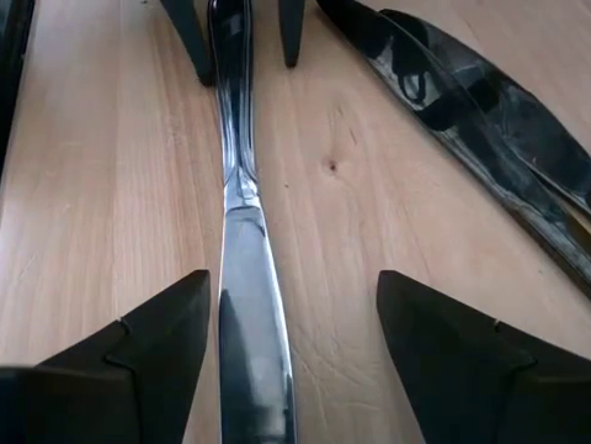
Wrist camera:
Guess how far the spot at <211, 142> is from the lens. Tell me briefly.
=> 5.5 inches.
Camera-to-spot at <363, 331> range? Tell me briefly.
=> It's roughly 4.3 inches from the lens.
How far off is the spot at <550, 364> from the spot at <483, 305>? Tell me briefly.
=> About 1.9 inches, straight-line.
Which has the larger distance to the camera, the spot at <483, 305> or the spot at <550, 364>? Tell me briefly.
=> Farther: the spot at <483, 305>
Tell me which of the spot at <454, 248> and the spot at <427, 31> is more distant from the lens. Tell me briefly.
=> That's the spot at <427, 31>.
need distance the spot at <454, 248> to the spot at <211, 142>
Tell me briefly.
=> Close to 3.4 inches.
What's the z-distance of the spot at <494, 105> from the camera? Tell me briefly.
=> Around 5.4 inches.
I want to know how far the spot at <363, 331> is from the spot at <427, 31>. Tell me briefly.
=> 4.4 inches or so.
